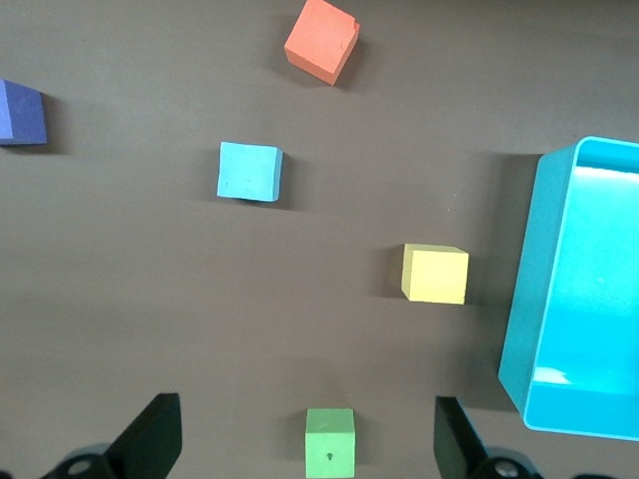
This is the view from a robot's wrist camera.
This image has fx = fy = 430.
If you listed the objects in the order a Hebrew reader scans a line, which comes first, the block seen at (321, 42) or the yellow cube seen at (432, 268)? the yellow cube
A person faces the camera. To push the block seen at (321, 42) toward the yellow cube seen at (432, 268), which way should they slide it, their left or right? left
